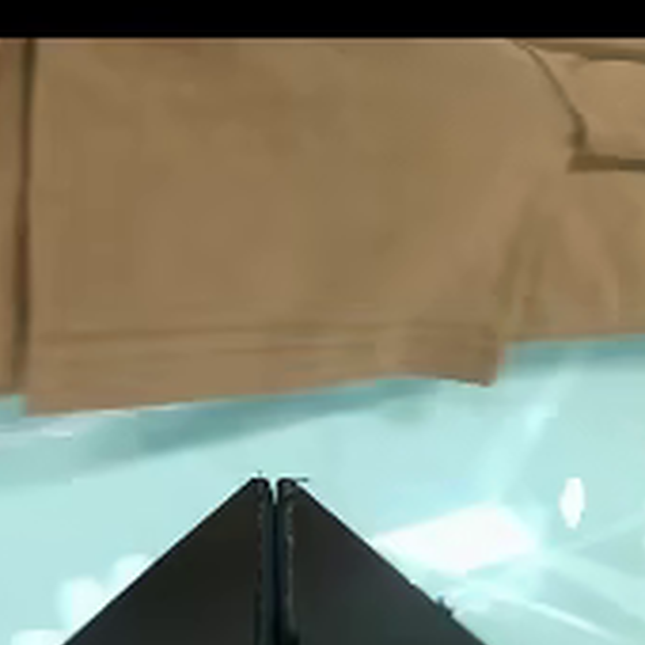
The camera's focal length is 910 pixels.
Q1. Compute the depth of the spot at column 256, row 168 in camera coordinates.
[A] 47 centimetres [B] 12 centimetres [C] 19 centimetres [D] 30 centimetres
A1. [D] 30 centimetres

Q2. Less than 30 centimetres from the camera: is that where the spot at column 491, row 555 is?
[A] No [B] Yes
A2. [A] No

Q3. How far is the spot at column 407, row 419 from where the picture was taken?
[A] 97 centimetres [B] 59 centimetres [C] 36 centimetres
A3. [C] 36 centimetres

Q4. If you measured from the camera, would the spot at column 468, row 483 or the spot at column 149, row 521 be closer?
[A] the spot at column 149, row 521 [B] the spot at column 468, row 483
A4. [A] the spot at column 149, row 521

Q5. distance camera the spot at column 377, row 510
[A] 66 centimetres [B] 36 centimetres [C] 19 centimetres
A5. [B] 36 centimetres

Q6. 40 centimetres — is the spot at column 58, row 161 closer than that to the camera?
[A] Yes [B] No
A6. [A] Yes

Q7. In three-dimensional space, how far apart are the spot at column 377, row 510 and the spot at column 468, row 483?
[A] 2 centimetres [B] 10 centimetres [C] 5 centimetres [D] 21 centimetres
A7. [C] 5 centimetres

